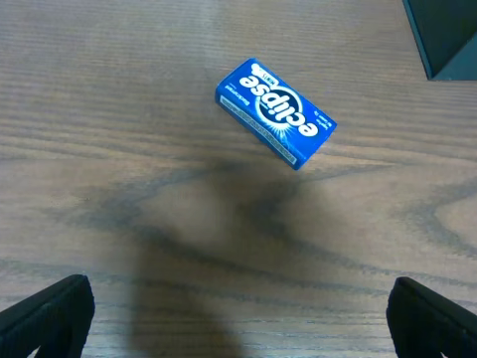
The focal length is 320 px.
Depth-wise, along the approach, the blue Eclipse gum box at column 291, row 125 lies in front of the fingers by 0.130 m.
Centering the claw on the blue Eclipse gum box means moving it 0.035 m right and 0.012 m up.
